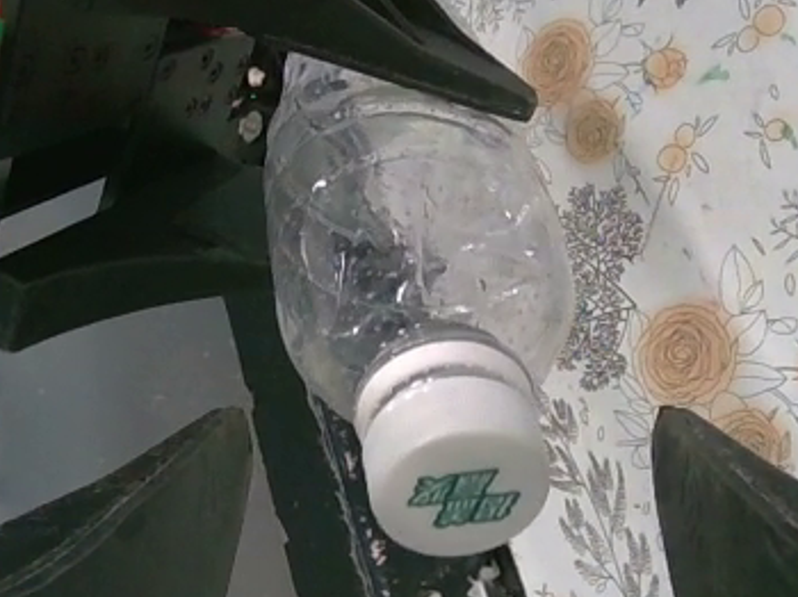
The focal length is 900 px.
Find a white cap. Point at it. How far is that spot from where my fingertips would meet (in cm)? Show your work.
Where the fingertips would meet: pixel (450, 426), depth: about 14.9 cm
White cap: pixel (454, 459), depth: about 13.8 cm
Ahead = object depth - fingertip depth = 13.8 - 14.9 = -1.1 cm
Right of the fingertips: about 0.1 cm
Down from the fingertips: about 0.4 cm
Straight-line distance = sqrt(ahead^2 + right^2 + down^2) = sqrt((-1.1)^2 + 0.1^2 + 0.4^2) = 1.2 cm
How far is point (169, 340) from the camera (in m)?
0.59
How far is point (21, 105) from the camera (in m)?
0.17
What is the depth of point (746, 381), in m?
0.32
